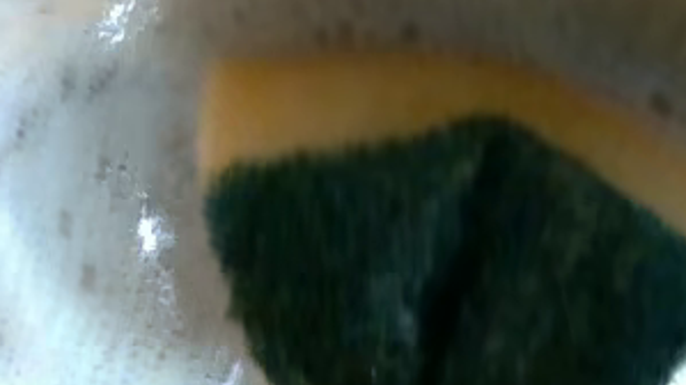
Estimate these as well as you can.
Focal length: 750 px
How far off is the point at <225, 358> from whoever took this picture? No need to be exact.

0.10 metres

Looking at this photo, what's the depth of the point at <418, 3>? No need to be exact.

0.08 metres

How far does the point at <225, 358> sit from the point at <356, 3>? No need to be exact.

0.05 metres

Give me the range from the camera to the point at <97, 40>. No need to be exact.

0.09 metres

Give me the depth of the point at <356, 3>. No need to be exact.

0.08 metres

